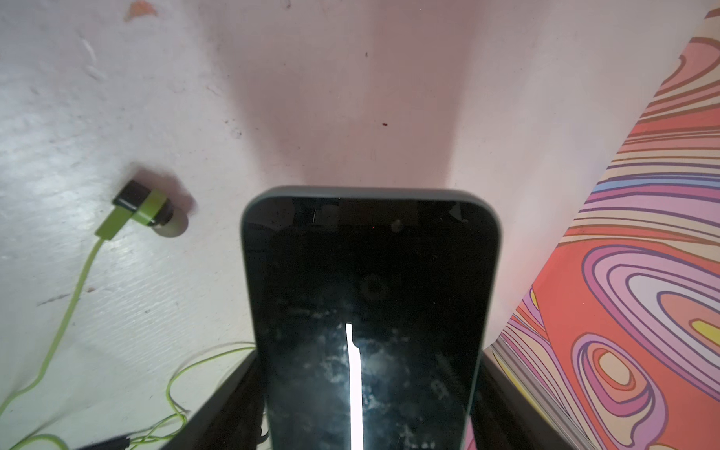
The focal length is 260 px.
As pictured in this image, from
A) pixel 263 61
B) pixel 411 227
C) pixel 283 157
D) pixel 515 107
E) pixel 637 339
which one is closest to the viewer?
pixel 411 227

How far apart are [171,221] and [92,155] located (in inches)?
1.15

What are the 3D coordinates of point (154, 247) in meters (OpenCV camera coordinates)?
(-0.088, 0.009, 0.114)

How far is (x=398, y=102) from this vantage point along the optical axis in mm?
128

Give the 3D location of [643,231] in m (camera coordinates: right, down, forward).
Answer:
(0.402, 0.008, 0.371)

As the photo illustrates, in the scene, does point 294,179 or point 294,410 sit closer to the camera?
point 294,410

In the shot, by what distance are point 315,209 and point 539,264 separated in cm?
51.7

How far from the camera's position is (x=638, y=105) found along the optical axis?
27.2cm

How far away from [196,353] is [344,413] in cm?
12.3

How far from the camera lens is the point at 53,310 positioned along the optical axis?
0.361 ft

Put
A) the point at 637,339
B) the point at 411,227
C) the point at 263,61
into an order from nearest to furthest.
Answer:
the point at 411,227 < the point at 263,61 < the point at 637,339

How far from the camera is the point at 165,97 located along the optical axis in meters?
0.09

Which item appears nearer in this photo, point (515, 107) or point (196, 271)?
point (196, 271)

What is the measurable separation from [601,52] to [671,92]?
206mm

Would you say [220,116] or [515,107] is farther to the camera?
[515,107]

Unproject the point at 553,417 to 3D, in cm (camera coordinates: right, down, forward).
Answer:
(49.0, 45.5, 67.7)

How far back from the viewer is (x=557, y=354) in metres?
0.61

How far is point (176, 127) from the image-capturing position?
9.1 cm

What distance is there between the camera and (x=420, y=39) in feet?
0.37

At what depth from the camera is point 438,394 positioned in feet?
0.29

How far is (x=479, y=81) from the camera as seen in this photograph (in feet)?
0.47

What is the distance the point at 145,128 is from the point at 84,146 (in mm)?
17

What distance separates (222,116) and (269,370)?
0.280 feet
